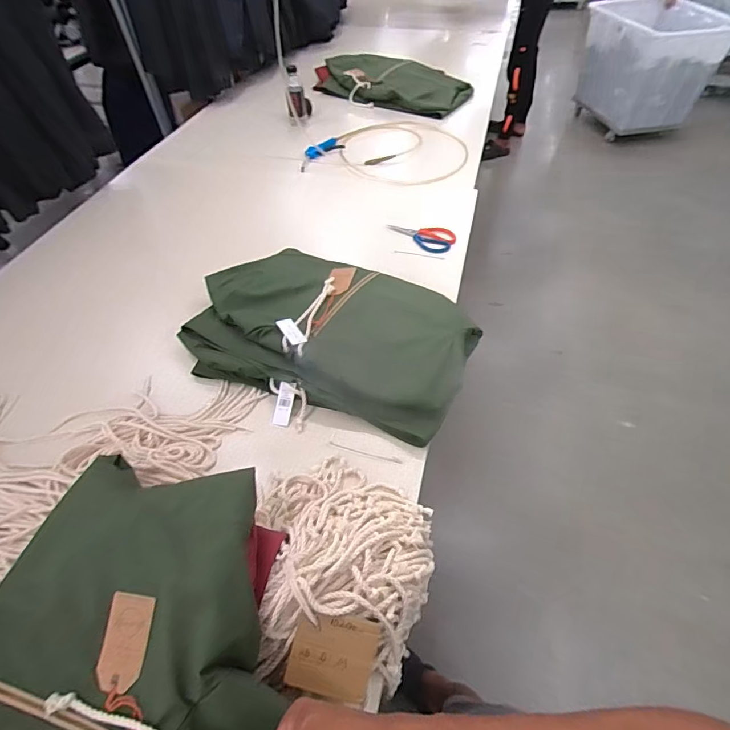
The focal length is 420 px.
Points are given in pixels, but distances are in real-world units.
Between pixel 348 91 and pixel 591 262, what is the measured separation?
5.194 feet

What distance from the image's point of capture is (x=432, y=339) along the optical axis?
0.795 m

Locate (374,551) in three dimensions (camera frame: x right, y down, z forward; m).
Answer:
(0.013, 0.259, 0.587)

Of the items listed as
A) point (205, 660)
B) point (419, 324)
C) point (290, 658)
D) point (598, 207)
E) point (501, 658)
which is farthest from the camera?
point (598, 207)

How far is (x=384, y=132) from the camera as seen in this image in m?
1.525

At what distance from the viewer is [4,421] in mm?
812

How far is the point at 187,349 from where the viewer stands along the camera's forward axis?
2.850ft

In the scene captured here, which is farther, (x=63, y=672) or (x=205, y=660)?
(x=63, y=672)

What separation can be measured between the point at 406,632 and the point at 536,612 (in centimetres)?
96.1

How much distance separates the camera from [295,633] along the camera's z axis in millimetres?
522

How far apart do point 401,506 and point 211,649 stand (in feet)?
1.045

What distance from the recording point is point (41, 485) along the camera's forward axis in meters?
0.702

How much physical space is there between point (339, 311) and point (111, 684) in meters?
0.671

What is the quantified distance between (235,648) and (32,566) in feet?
1.014

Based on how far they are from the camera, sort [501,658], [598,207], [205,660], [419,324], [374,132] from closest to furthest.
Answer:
[205,660] < [419,324] < [501,658] < [374,132] < [598,207]

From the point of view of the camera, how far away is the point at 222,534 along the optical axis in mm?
532

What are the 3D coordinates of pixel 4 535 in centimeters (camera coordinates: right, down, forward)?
(-53.6, 25.4, 62.8)

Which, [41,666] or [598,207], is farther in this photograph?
[598,207]

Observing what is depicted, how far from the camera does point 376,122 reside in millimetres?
1611

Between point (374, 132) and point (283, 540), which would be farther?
point (374, 132)

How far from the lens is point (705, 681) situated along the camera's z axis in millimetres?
1145

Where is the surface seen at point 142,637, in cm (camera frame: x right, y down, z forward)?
(-26.6, 32.7, 50.6)

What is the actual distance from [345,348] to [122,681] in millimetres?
572
